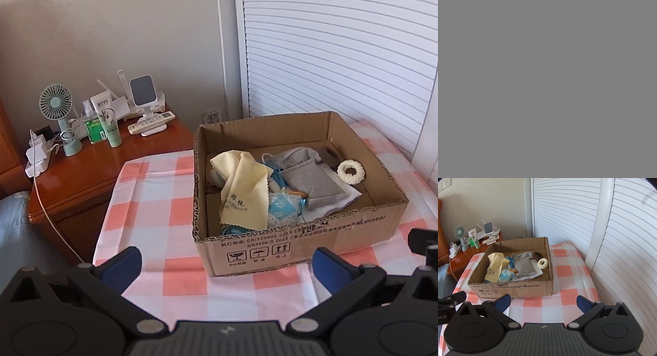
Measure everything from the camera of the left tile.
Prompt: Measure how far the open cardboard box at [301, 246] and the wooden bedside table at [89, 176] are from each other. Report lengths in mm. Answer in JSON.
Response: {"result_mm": 522}

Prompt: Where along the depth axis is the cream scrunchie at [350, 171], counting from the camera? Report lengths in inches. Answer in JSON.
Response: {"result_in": 14.9}

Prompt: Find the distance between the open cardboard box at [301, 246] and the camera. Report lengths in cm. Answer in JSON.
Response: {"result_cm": 27.4}

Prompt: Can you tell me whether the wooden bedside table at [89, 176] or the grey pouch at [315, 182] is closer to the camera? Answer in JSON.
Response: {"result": "grey pouch"}

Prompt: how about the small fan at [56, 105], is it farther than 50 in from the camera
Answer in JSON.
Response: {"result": false}

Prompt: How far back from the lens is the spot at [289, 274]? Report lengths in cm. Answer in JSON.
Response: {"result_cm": 29.4}

